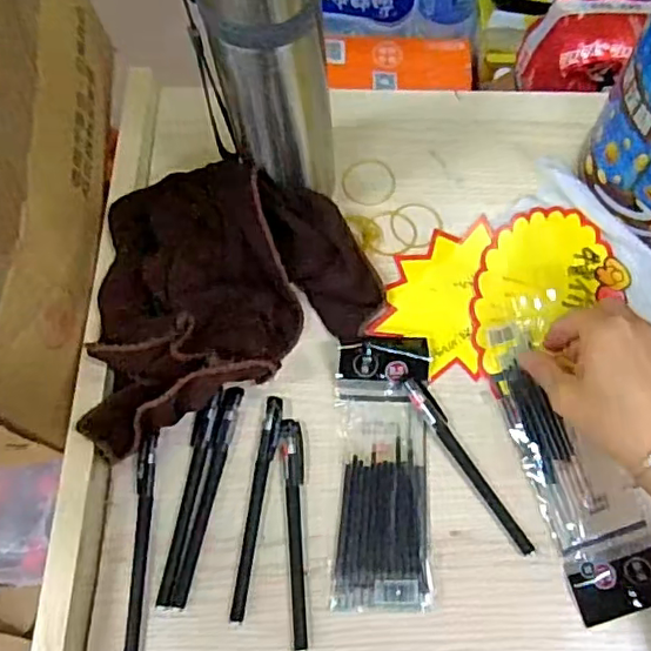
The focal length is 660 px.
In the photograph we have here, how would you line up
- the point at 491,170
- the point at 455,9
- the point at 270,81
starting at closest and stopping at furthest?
the point at 270,81 → the point at 491,170 → the point at 455,9

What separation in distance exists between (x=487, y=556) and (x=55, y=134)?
0.385 meters

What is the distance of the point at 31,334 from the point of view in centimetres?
40.2

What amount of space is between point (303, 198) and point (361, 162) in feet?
0.275

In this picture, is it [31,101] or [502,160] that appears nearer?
[31,101]

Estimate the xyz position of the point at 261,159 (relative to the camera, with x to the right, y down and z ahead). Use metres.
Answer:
(-0.042, -0.113, 0.449)

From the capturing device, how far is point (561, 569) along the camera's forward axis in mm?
410

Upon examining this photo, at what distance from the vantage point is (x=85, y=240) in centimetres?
45.6

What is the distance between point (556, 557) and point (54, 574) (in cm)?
30.7

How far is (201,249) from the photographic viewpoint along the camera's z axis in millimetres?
440

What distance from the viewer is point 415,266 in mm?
489

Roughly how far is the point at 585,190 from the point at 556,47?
29.7 cm

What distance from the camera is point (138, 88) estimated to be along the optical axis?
52.0 centimetres

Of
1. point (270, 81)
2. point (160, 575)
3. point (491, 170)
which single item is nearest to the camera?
point (270, 81)

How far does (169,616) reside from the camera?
1.369 feet

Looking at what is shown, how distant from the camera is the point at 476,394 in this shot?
1.490ft

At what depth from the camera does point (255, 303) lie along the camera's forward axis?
451 mm

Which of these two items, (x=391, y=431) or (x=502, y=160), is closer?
(x=391, y=431)

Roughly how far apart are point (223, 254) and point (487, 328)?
0.191 m

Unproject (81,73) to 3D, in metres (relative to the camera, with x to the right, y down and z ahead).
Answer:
(-0.167, -0.175, 0.471)

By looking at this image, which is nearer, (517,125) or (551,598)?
(551,598)

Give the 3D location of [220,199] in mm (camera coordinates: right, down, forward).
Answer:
(-69, -85, 446)

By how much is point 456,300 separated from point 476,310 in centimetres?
1.7
